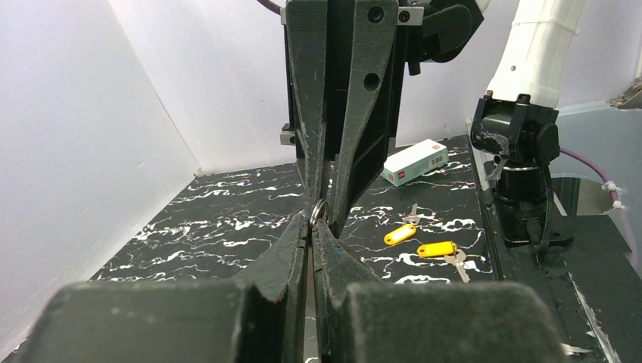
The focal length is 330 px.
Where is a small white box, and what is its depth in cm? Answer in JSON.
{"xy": [422, 158], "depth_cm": 57.7}
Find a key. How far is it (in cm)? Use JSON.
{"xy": [456, 259], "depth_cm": 40.3}
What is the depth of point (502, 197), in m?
0.446
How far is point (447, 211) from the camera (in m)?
0.485
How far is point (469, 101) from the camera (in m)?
0.676
